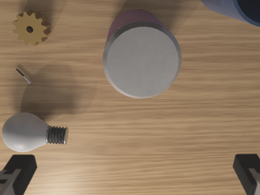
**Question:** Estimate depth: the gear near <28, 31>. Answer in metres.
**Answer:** 0.307 metres

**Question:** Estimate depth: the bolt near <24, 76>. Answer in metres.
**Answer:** 0.347 metres

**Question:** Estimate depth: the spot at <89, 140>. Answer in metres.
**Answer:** 0.397 metres

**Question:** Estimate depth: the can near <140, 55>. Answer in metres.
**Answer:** 0.231 metres

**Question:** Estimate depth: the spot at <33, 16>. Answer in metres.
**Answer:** 0.298 metres

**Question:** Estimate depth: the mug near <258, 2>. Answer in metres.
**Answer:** 0.292 metres

